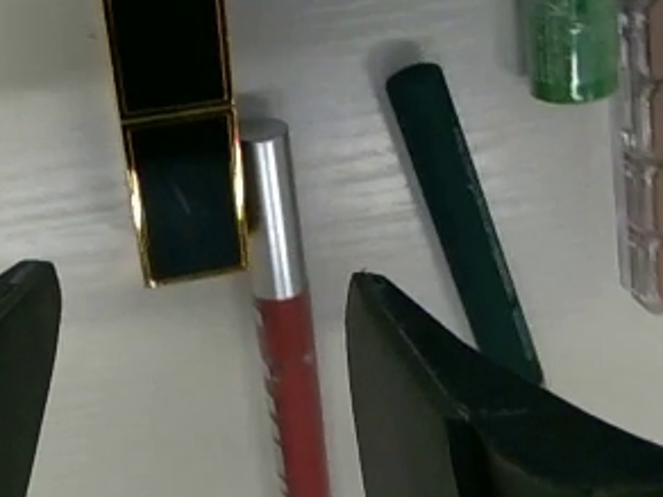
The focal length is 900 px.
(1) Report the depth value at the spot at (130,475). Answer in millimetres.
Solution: 228
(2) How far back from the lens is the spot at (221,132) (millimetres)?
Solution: 170
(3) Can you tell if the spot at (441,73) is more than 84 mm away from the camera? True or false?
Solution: true
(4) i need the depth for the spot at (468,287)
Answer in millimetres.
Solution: 220
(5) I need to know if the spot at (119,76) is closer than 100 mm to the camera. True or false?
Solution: false
